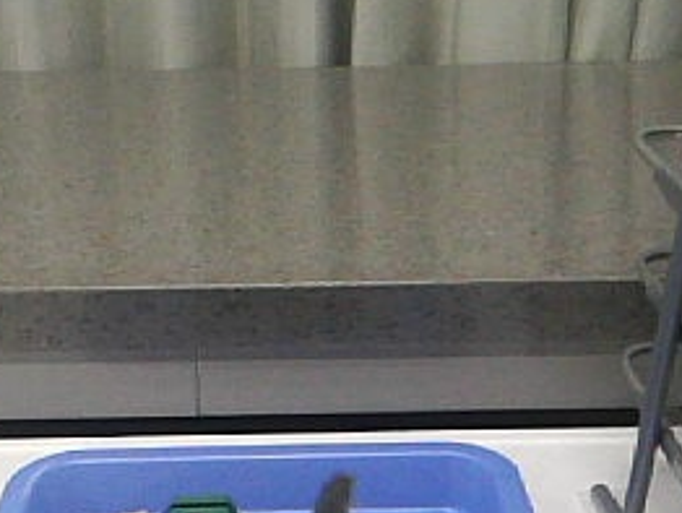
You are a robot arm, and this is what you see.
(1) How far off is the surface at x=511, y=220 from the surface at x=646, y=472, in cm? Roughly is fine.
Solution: About 25 centimetres.
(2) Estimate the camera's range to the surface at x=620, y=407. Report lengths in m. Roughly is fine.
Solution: Close to 0.76 metres.
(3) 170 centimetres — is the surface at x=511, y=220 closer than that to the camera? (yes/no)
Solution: Yes
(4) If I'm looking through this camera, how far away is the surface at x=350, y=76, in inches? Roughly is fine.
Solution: Roughly 49 inches.
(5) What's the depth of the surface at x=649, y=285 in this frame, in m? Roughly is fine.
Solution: Approximately 0.69 metres.
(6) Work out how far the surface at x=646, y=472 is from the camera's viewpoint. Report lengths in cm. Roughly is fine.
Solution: That's 62 centimetres.
